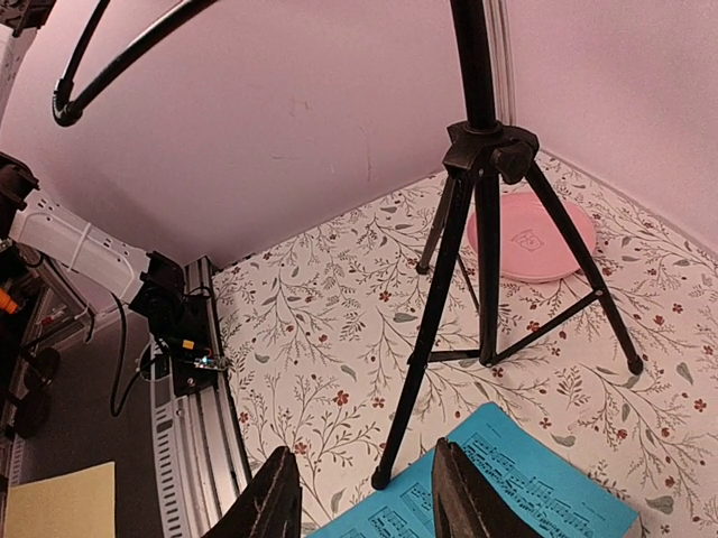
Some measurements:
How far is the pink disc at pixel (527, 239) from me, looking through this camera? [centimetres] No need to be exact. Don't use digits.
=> Fifty-four centimetres
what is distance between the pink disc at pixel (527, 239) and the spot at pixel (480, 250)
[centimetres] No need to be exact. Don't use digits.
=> Twenty-nine centimetres
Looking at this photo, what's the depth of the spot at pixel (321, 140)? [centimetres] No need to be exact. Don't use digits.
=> Sixty-nine centimetres
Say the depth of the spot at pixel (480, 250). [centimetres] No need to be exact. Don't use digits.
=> Twenty-nine centimetres
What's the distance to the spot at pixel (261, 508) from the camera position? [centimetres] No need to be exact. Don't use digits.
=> Six centimetres
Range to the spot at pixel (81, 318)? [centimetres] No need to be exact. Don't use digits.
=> Sixty-five centimetres
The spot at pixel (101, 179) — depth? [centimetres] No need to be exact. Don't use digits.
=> Fifty-six centimetres
